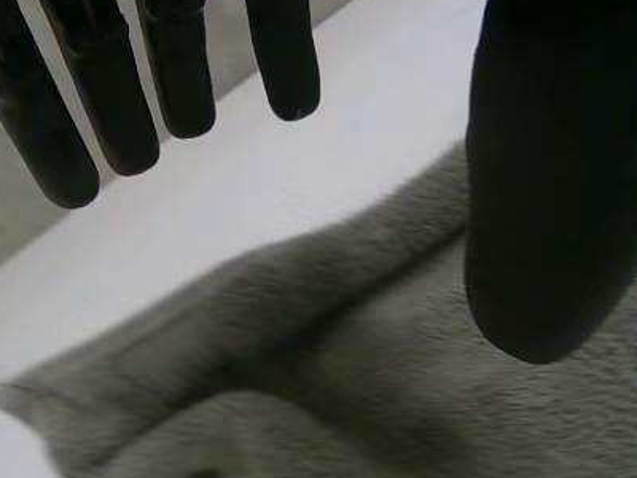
### Please compute the straight-line distance between the point at (193, 168) and the point at (97, 319).
a: 7.5 in b: 3.8 in
a

### Need the closer of the point at (13, 367) and the point at (335, 43) to the camera.
a: the point at (13, 367) b: the point at (335, 43)
a

### Need depth of the point at (54, 227) from the camera.
a: 14.9 in b: 24.2 in
b

### How far away does the point at (230, 48) sit from the point where this was shot?
a: 14.2 in b: 27.2 in
b

### distance camera the point at (97, 319)
a: 10.9 in b: 16.0 in
b

